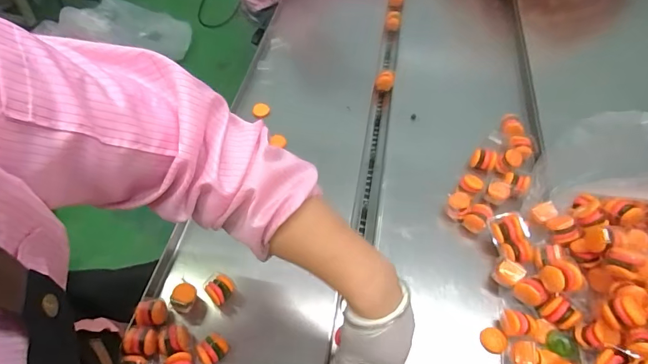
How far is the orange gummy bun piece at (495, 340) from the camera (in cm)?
45.4
